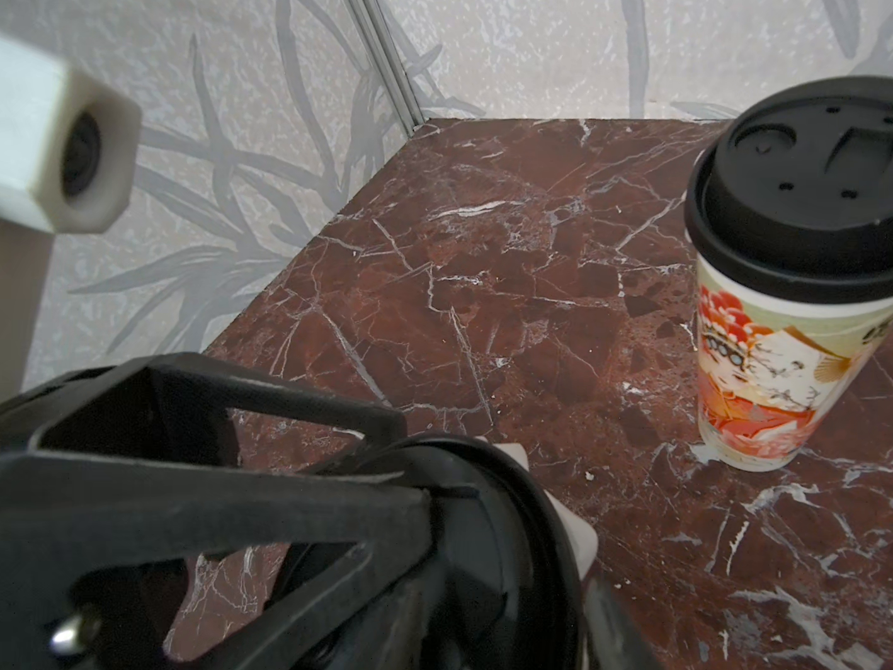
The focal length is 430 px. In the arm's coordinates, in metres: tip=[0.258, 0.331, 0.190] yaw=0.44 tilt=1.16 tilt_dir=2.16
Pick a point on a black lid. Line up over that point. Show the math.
Black lid: pixel (844, 187)
Going straight down, the gripper lands at: (505, 600)
Gap right in the picture ≈ 0.112 m
Gap up in the picture ≈ 0.104 m
Picture right, in the arm's axes = (cos(yaw), sin(yaw)) = (cos(0.44), sin(0.44)) = (0.905, 0.426)
Picture up, in the arm's axes = (-sin(yaw), cos(yaw)) = (-0.426, 0.905)
Move = gap right * picture right + gap up * picture up = 0.112 * (0.905, 0.426) + 0.104 * (-0.426, 0.905) = (0.057, 0.142) m
Target = tip + move = (0.258, 0.331) + (0.057, 0.142) = (0.315, 0.473) m
Length of the move = sqrt(0.057^2 + 0.142^2) = 0.153 m
Lined up already (within 0.02 m)? 0.153 >= 0.02, so no
